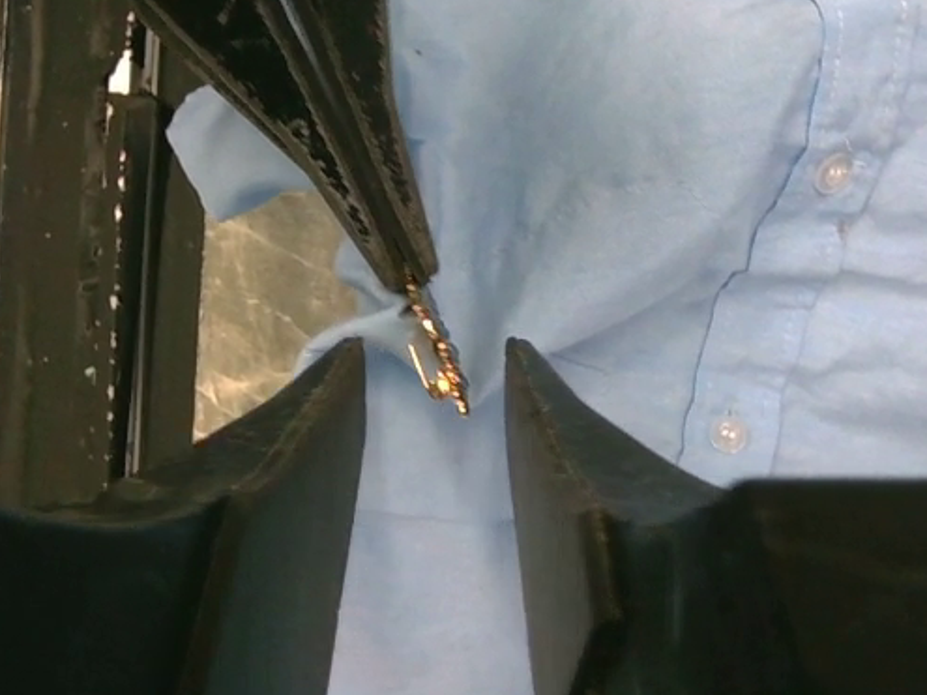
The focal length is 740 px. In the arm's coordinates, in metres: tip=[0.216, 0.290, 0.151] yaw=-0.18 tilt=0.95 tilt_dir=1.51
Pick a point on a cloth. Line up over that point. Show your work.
Cloth: at (720, 60)
Going straight down, the gripper lands at: (433, 356)
Offset right in the image ≈ 0.066 m
Offset up in the image ≈ 0.077 m
Image right, in the arm's axes = (cos(yaw), sin(yaw)) = (cos(-0.18), sin(-0.18)) = (0.984, -0.179)
Image up, in the arm's axes = (-sin(yaw), cos(yaw)) = (0.179, 0.984)
Move = offset right × image right + offset up × image up = 0.066 × (0.984, -0.179) + 0.077 × (0.179, 0.984) = (0.079, 0.064) m
New position = tip + move = (0.216, 0.290) + (0.079, 0.064) = (0.295, 0.354) m
Distance to move = √(0.079² + 0.064²) = 0.102 m
Lined up before the move (within 0.02 m)? 0.102 ≥ 0.02, so no
